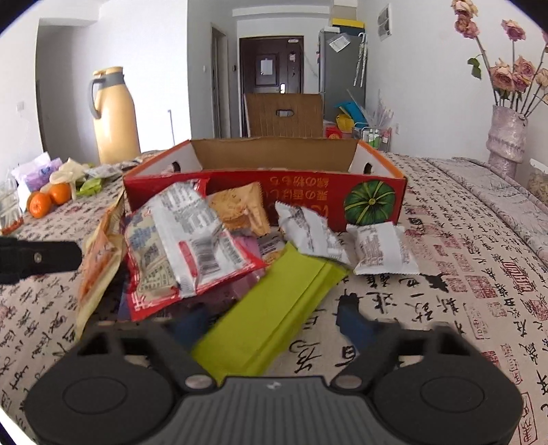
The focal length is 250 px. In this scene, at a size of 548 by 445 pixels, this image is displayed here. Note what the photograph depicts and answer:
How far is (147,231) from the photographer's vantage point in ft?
0.575

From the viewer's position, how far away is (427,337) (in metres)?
0.072

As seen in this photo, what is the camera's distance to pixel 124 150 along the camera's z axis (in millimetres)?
614

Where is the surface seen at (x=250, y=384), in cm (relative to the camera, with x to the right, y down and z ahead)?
(-0.6, 3.3, 5.5)

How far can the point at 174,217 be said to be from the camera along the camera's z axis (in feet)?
0.589

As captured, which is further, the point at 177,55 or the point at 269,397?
the point at 177,55

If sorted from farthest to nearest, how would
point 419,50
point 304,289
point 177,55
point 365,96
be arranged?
point 365,96
point 177,55
point 419,50
point 304,289

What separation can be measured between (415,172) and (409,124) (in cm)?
126.4

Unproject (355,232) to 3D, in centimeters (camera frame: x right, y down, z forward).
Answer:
(7.9, -1.5, 24.3)

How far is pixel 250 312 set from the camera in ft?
0.436

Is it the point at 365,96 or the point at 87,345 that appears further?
the point at 365,96

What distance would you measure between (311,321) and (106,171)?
54.8 cm

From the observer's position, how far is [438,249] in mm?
251

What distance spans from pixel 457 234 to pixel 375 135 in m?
1.797

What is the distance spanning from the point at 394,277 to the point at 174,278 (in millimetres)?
184

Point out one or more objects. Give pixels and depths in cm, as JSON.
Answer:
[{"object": "red-and-white packet", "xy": [185, 246], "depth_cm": 16.0}, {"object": "red cardboard box", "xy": [308, 192], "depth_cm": 25.5}, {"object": "lime green packet", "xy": [274, 301], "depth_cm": 13.9}, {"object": "tan packet", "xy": [240, 209], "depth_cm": 23.5}]

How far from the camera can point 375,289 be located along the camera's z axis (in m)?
0.204

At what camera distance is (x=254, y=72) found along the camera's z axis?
389.5 centimetres
